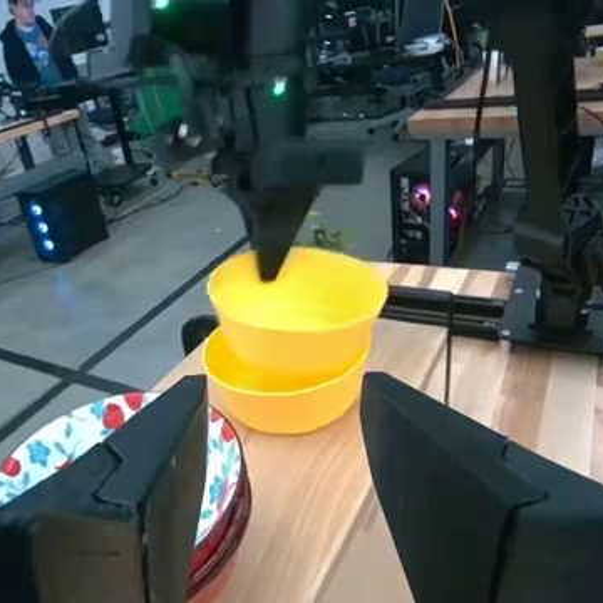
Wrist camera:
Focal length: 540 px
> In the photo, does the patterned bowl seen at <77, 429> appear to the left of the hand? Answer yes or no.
yes
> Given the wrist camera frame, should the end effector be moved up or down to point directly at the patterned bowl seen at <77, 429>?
down
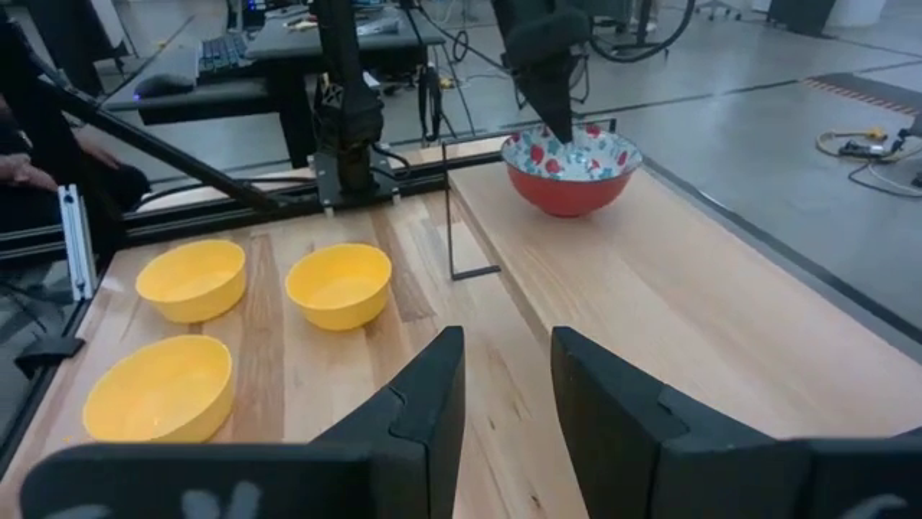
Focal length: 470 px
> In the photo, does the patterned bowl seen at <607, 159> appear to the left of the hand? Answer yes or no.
no
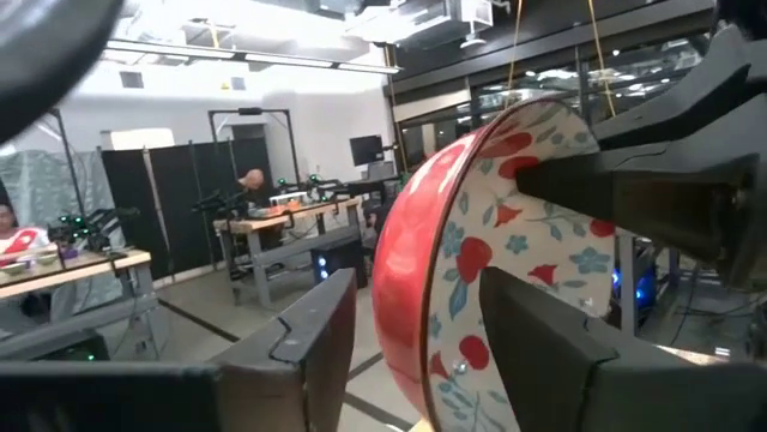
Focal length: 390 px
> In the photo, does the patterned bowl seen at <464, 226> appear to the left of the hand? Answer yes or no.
no
